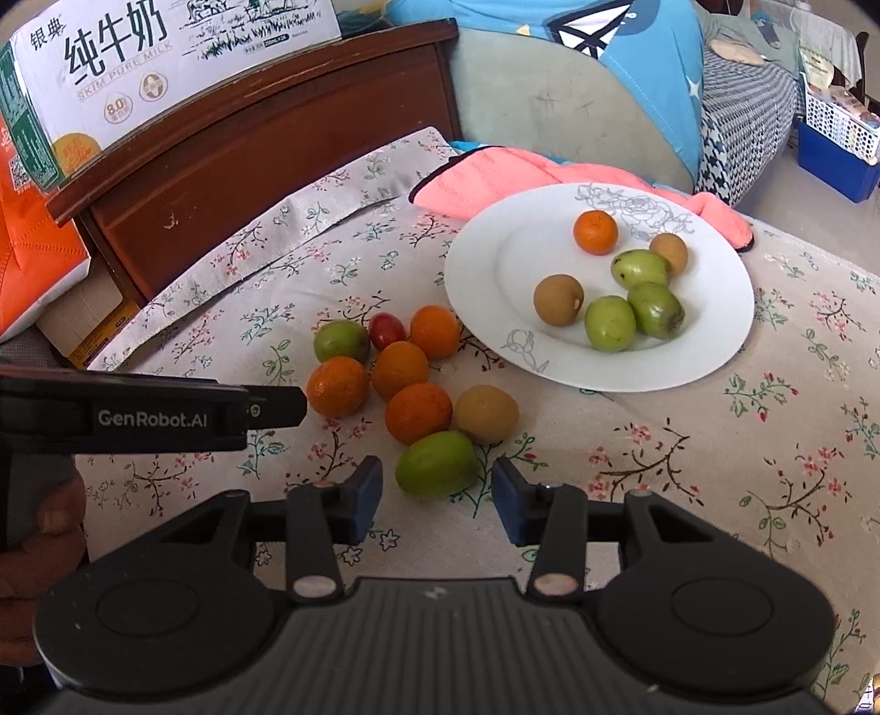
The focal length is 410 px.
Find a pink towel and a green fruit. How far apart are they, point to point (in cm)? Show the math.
Pink towel: pixel (474, 180), depth: about 33.4 cm
Green fruit: pixel (441, 465), depth: about 16.6 cm
Difference in the image plane: about 21.0 cm
Depth difference = 33.4 - 16.6 = 16.8 cm
Distance = sqrt(difference in the image plane^2 + depth difference^2) = sqrt(21.0^2 + 16.8^2) = 26.9 cm
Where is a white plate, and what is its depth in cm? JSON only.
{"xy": [521, 242], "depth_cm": 28.0}
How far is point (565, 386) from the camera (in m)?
0.200
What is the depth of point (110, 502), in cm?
20.7
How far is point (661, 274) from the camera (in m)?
0.207
